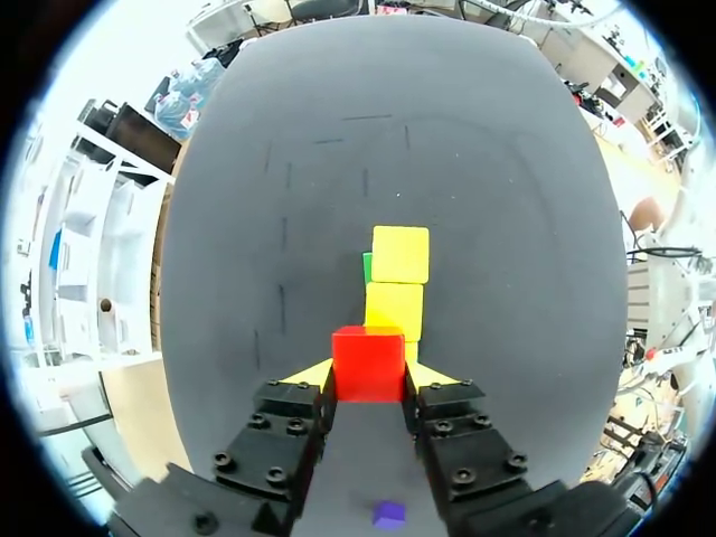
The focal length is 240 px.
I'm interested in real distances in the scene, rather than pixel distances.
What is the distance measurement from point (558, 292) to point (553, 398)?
0.126 metres

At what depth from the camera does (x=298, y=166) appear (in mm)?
233

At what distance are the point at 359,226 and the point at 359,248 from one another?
0.022 meters

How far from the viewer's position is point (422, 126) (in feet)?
0.741

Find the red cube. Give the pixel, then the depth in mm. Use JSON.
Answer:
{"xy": [369, 364], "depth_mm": 98}

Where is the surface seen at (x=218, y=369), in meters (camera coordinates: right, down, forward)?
(-0.175, 0.113, 0.218)

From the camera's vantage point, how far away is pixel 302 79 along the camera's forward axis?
0.830 ft

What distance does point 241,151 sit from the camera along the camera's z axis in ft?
0.805

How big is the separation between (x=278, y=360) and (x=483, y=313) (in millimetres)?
206

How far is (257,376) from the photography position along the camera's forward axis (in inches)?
8.41

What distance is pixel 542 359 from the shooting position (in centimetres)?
18.9

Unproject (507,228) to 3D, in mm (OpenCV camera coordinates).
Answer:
(141, -45, 207)

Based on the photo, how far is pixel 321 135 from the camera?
23.5 centimetres

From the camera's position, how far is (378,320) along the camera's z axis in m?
0.123

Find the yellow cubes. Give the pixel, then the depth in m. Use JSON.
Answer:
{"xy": [398, 253], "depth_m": 0.125}

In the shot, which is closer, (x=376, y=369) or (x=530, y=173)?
(x=376, y=369)

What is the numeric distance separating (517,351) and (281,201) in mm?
290

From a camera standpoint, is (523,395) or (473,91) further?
(473,91)
